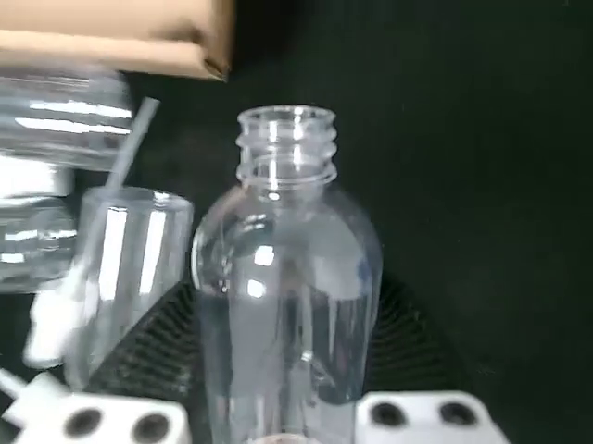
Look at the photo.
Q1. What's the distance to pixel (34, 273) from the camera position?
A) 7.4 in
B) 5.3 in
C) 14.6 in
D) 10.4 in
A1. A

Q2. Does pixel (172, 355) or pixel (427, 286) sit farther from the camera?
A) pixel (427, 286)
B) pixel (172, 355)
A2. A

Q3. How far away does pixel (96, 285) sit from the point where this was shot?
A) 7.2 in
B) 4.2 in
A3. A

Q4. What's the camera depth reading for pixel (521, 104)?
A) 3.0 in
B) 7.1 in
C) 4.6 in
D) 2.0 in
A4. B

